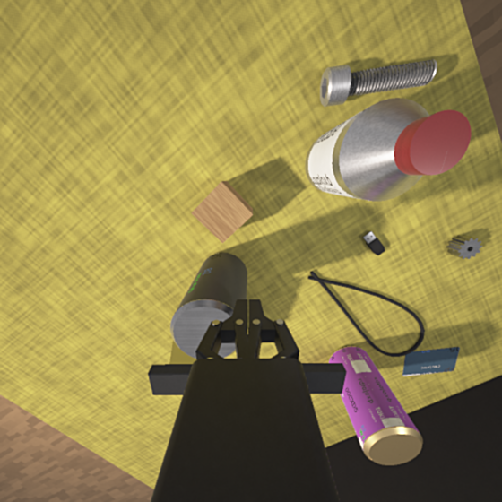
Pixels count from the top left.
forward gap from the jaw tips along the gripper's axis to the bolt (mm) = 103
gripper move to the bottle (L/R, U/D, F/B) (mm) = right: 84, up: 111 and back: 1
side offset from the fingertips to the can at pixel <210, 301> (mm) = left: 32
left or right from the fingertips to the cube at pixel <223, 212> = left
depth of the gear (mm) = 259
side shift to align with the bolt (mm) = right: 119
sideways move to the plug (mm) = right: 164
